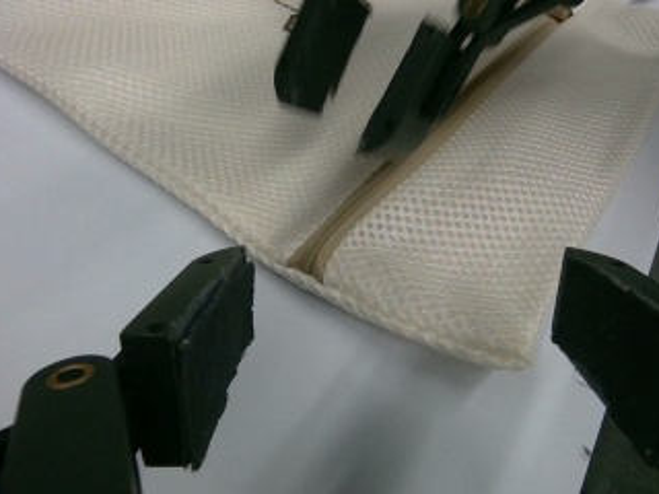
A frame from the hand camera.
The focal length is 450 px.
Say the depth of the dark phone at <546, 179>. This photo doesn't show any dark phone.
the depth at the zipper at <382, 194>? approximately 188 mm
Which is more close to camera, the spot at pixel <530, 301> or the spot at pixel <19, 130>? the spot at pixel <530, 301>
